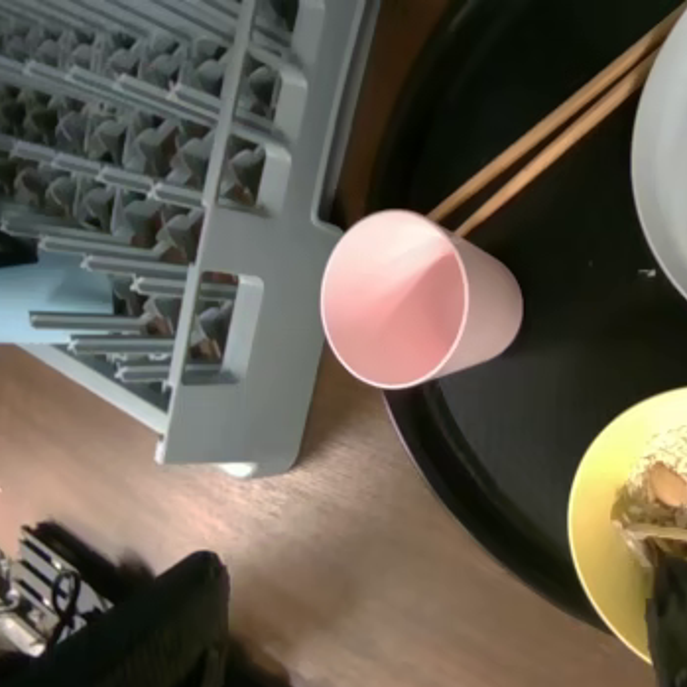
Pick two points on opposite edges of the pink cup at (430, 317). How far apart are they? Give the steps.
Real span ≈ 9.5 cm
Endpoints: (327, 266), (501, 353)
Span in pixels = √((501 − 327)² + (353 − 266)²) = 195 px
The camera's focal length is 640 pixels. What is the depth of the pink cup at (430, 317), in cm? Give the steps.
Distance from the camera = focal length × real span / span in pixels = 640 × 9.5 / 195 = 31.2 cm
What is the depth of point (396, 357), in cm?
29.8
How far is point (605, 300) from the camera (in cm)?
31.4
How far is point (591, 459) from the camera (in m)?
0.275
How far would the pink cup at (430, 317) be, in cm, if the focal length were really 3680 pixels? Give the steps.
Distance from the camera = focal length × real span / span in pixels = 3680 × 9.5 / 195 = 179.3 cm
